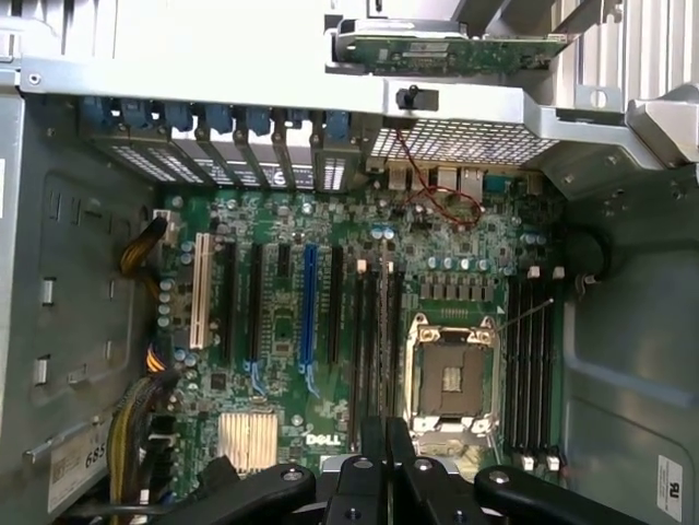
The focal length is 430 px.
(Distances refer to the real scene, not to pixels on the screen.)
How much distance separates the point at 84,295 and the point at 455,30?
0.942ft

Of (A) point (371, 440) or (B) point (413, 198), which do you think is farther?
(B) point (413, 198)

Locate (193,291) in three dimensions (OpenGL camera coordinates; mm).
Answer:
(-114, -18, -316)

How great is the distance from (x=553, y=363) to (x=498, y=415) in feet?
0.200

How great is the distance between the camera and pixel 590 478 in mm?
307

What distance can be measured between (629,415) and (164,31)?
0.447 m

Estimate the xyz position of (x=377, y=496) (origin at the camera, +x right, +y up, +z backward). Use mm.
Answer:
(6, -49, -92)

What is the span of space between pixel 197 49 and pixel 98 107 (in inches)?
6.84

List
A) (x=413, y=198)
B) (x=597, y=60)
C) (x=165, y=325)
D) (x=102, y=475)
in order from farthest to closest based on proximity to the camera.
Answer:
(x=597, y=60) > (x=413, y=198) > (x=165, y=325) > (x=102, y=475)

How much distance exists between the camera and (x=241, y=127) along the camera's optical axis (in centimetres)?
22.6

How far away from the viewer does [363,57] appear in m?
0.318

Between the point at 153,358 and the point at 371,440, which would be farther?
the point at 153,358

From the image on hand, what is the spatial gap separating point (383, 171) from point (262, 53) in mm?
150

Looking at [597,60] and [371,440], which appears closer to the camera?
[371,440]

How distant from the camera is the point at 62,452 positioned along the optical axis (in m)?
0.227

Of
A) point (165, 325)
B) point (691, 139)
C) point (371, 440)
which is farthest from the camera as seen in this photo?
point (165, 325)

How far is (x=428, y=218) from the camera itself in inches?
13.56

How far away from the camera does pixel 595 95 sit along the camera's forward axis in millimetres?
215

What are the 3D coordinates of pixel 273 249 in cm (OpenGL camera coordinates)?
(-5.8, 1.4, -33.5)

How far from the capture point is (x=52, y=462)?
0.717 ft

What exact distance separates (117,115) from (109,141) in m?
0.015

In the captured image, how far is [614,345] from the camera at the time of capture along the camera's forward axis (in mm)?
291

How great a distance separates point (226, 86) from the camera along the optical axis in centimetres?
18.7
